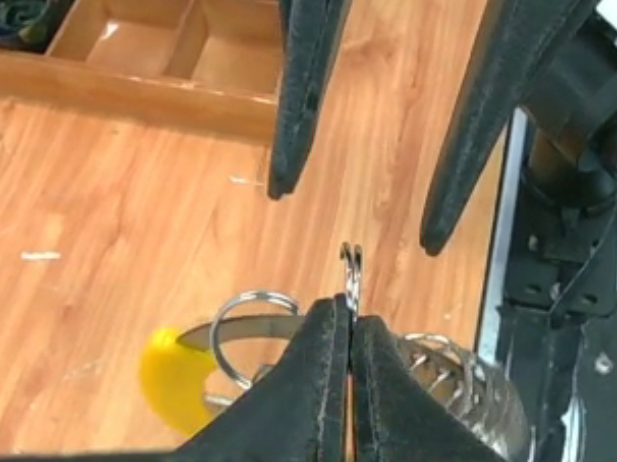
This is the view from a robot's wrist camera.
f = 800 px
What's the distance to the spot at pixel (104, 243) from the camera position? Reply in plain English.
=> 549 millimetres from the camera.
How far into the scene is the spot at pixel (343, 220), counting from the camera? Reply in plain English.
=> Approximately 544 millimetres.
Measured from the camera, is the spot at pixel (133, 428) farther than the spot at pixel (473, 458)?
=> yep
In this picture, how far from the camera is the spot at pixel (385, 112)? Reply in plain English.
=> Looks like 586 millimetres.
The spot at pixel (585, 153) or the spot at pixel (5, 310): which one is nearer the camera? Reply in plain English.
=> The spot at pixel (585, 153) is the nearer one.
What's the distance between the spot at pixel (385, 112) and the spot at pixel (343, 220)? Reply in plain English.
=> I'd say 96 millimetres.
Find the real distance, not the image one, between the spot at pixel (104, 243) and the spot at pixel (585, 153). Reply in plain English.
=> ~318 millimetres
